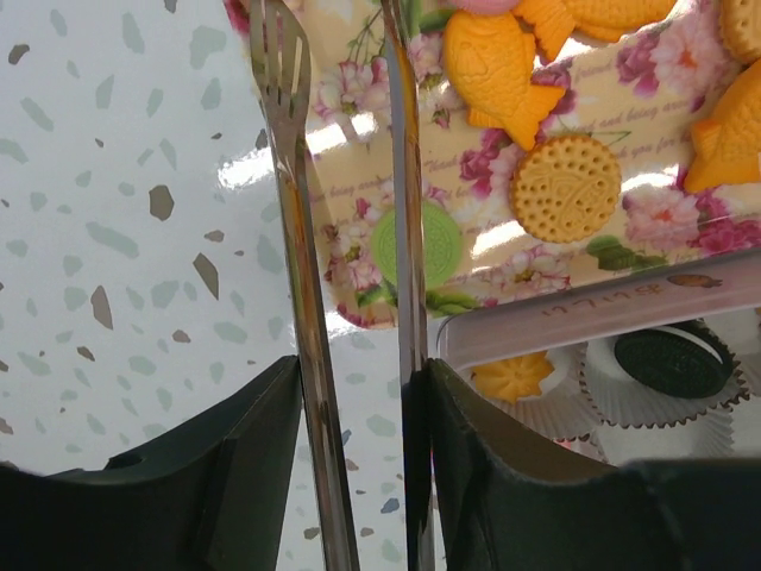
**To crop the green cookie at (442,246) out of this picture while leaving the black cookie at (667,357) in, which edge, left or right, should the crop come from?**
left

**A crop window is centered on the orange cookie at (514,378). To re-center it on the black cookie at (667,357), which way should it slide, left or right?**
right

